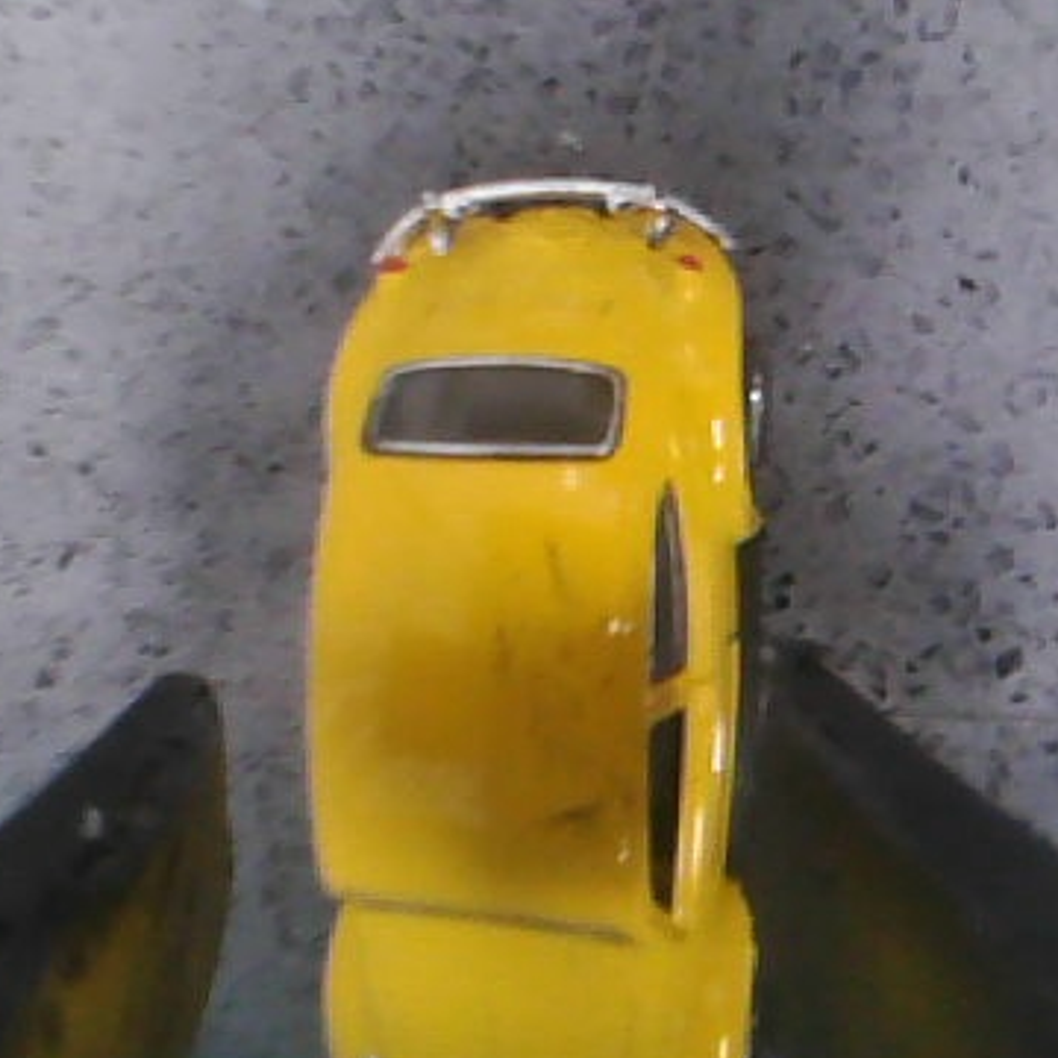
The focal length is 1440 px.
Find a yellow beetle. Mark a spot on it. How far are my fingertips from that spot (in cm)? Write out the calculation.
Where the fingertips would meet: at (470, 844), depth ≈ 11.6 cm
Yellow beetle: at (533, 724), depth ≈ 12.1 cm
Ahead = object depth - fingertip depth = 12.1 - 11.6 = 0.5 cm
Right of the fingertips ≈ 0.5 cm
Down from the fingertips ≈ -0.9 cm
Straight-line distance = √(ahead² + right² + down²) = √(0.5² + 0.5² + (-0.9)²) = 1.1 cm
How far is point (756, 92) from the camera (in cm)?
15.6
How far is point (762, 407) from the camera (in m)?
0.16
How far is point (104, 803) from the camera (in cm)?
8.6
